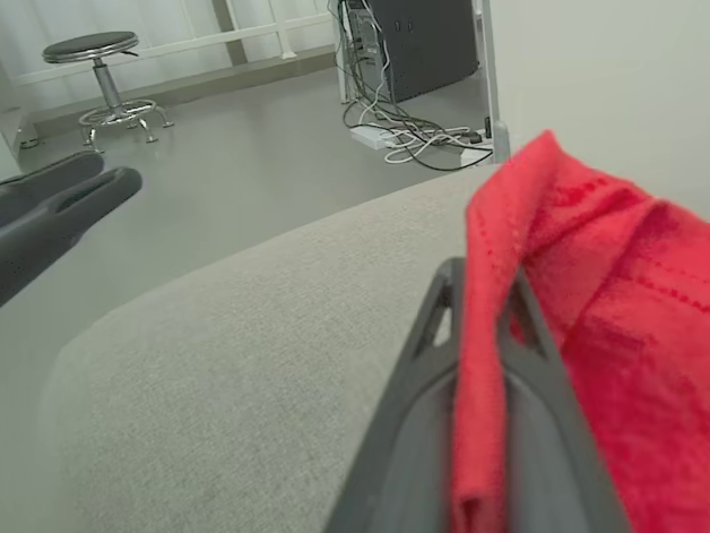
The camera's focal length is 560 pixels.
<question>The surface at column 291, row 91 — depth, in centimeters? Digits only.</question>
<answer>278.9</answer>
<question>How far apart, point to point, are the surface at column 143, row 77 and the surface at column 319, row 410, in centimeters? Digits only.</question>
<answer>293.8</answer>
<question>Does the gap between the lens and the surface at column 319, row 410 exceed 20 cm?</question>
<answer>yes</answer>
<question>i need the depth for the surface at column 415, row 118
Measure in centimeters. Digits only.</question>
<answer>195.5</answer>
